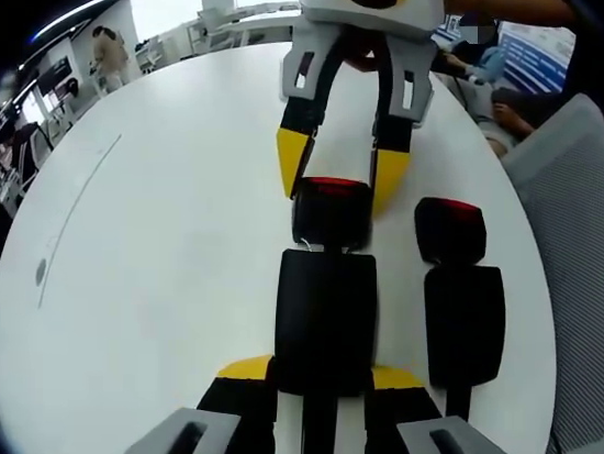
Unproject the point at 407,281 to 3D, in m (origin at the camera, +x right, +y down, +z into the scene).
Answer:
(0.074, 0.038, 0.148)

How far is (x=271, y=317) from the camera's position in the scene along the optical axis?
140 mm

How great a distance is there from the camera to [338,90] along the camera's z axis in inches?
11.63

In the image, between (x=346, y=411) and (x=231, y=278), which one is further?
(x=231, y=278)

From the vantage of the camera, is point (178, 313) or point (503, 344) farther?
point (178, 313)

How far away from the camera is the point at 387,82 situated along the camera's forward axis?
12.7 cm

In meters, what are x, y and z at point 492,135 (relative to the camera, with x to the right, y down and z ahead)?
(0.760, -0.403, 0.657)

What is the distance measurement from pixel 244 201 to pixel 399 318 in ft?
0.49

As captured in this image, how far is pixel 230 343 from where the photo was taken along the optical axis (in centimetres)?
13.1

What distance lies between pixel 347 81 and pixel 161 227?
0.33 m

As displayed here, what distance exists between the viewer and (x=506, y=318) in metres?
0.12

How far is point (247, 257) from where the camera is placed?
0.534 ft

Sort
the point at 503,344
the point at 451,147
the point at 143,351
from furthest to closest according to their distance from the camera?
the point at 451,147
the point at 143,351
the point at 503,344

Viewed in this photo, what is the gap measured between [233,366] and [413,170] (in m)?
0.22

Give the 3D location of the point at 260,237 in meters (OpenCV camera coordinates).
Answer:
(-0.031, 0.008, 0.170)

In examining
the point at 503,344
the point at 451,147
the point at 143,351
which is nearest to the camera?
the point at 503,344

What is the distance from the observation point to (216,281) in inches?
6.05

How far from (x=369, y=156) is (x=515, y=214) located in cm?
18.1

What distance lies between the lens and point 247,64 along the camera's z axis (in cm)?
39.5

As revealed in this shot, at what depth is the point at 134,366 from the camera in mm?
119

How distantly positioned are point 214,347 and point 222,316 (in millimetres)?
23

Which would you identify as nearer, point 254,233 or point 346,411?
point 346,411

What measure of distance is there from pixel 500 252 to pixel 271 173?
0.735ft
